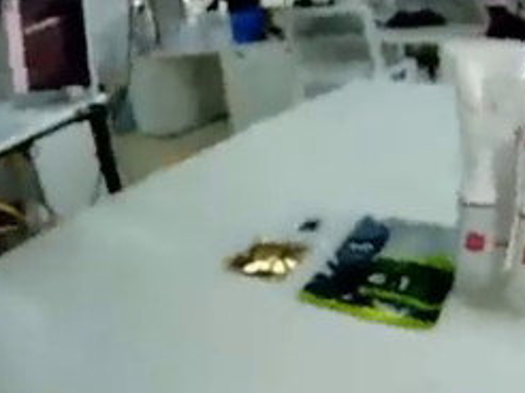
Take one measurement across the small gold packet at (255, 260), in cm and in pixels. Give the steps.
Physical size ≈ 6.7 cm
Opposite edges: (229, 260), (299, 260)
Apparent size = 299 − 229 = 70 px
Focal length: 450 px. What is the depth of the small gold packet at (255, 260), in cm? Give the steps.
Distance from the camera = focal length × physical size ÷ apparent size = 450 × 6.7 ÷ 70 = 43.1 cm
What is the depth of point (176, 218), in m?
0.540
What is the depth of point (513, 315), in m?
0.283
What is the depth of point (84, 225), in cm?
57.5
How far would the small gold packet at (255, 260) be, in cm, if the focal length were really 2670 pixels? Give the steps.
Distance from the camera = focal length × physical size ÷ apparent size = 2670 × 6.7 ÷ 70 = 255.6 cm
